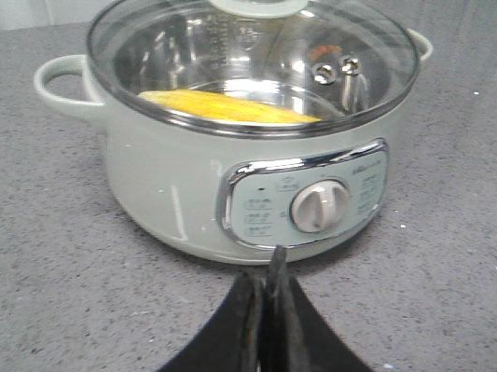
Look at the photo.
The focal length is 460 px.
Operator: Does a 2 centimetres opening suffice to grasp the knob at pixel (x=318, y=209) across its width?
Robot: no
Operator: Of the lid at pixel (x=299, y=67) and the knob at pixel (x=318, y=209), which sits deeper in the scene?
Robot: lid
